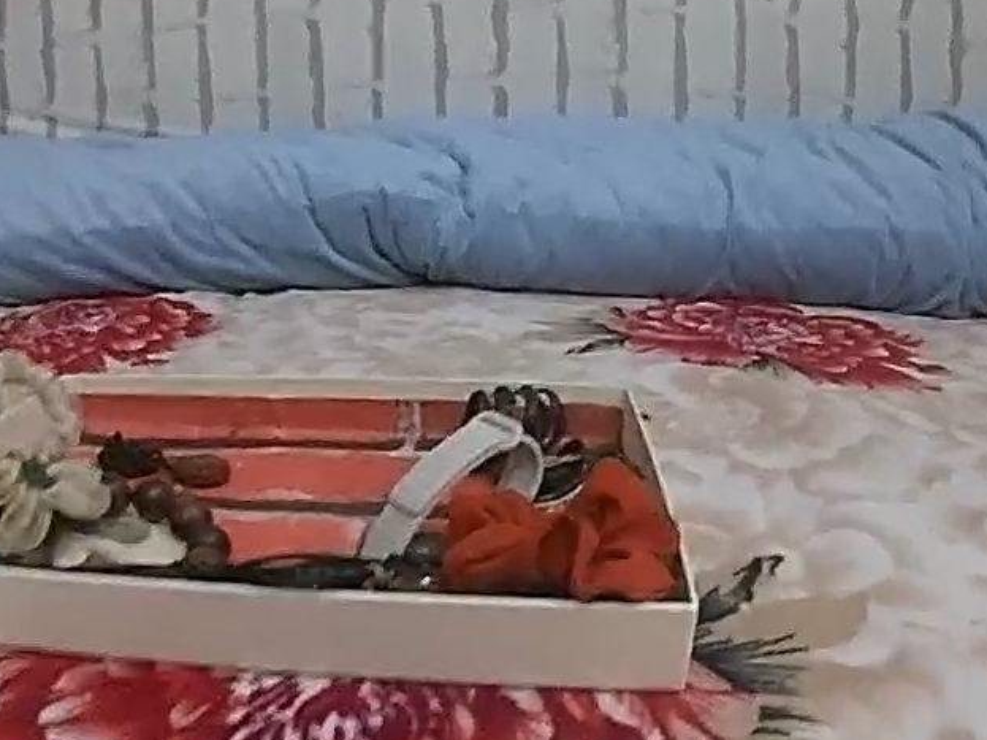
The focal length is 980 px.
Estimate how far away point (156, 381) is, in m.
0.542
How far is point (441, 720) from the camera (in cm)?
31.3
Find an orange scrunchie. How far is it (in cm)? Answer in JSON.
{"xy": [602, 545], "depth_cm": 32.9}
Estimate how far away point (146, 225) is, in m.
0.878
